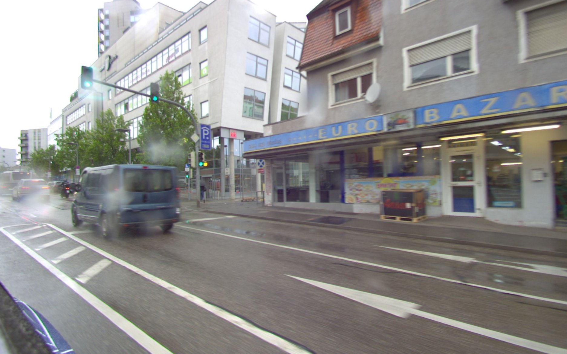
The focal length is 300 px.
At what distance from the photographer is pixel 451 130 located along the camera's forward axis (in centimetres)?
861

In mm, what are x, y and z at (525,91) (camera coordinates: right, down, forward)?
(5946, -2034, 7443)

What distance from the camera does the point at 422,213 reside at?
10.00 metres

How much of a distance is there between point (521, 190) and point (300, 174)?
44.6 feet

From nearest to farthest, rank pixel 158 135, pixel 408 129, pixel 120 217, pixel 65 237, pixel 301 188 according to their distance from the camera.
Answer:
pixel 120 217, pixel 65 237, pixel 408 129, pixel 301 188, pixel 158 135

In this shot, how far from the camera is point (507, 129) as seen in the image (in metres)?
8.32

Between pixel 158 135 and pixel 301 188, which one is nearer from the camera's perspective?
pixel 301 188

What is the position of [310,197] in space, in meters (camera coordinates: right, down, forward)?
(1.27, 0.94, 14.05)

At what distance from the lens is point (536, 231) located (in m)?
7.92

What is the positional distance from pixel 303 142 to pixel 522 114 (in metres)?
7.07

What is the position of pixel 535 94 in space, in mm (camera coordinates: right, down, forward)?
(6086, -1948, 7330)

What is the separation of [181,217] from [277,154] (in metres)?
6.67

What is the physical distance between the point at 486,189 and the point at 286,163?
9835mm

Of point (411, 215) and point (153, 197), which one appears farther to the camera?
point (411, 215)

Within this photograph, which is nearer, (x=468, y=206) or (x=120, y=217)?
(x=120, y=217)

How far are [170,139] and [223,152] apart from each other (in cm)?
671

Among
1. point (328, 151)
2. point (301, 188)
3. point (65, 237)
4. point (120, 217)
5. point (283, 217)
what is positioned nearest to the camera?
point (120, 217)

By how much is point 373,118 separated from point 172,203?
6917 millimetres

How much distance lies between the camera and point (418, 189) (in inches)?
415

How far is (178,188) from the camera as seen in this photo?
29.4 feet

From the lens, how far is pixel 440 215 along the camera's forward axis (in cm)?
1008

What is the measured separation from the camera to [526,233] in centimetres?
775

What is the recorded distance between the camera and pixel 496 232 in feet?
29.3
